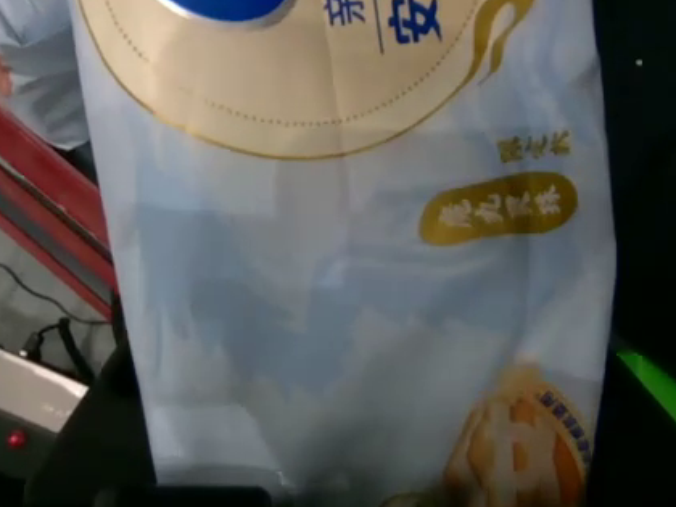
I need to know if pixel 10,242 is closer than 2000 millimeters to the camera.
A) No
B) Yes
B
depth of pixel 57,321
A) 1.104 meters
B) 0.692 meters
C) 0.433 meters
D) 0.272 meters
A
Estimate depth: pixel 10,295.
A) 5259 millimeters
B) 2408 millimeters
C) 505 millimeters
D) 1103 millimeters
D
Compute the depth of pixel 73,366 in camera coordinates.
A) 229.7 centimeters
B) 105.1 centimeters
B
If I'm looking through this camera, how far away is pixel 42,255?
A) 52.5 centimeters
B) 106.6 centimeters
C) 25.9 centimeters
B
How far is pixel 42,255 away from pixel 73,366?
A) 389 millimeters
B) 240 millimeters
B
